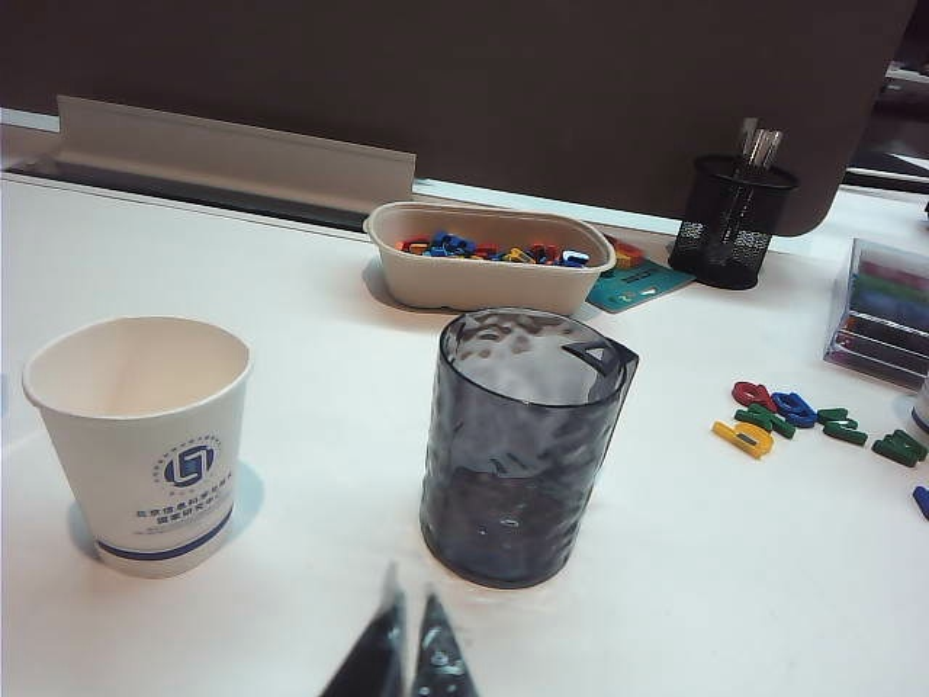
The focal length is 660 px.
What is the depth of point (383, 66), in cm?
63.9
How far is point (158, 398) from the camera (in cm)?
28.2
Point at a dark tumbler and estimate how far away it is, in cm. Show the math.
Position in the image: (530, 388)
Endpoints: (459, 574), (551, 314)
Size in pixels = sqrt((551 - 459)^2 + (574 - 314)^2) = 276 px
True size: about 12.0 cm
Distance from the camera = focal length * true size / size in pixels = 660 * 12.0 / 276 = 28.7 cm
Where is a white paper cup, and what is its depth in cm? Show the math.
Position in the image: (137, 395)
Endpoints: (113, 319), (218, 546)
Size in pixels = sqrt((218 - 113)^2 + (546 - 319)^2) = 250 px
True size: about 10.1 cm
Distance from the camera = focal length * true size / size in pixels = 660 * 10.1 / 250 = 26.7 cm
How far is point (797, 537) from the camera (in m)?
0.330
